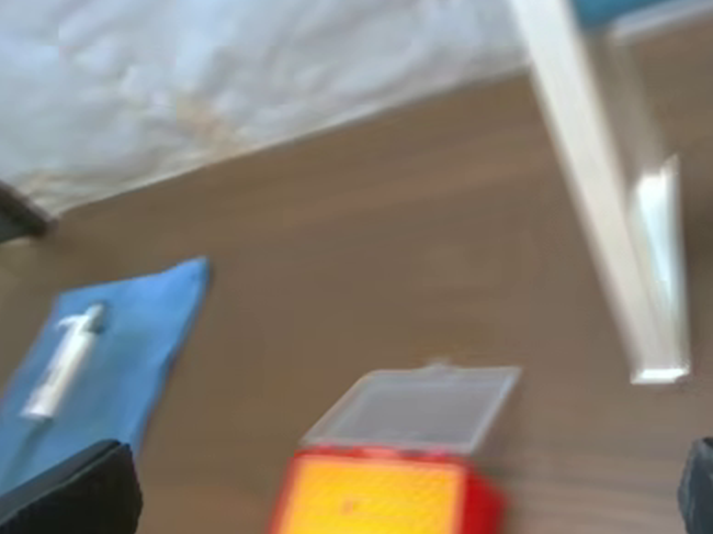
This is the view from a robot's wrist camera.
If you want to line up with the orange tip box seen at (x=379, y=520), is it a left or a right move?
I'm going with left.
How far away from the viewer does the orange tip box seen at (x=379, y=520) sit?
Its depth is about 32.9 centimeters.
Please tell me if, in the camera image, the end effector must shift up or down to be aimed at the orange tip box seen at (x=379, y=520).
Shift down.
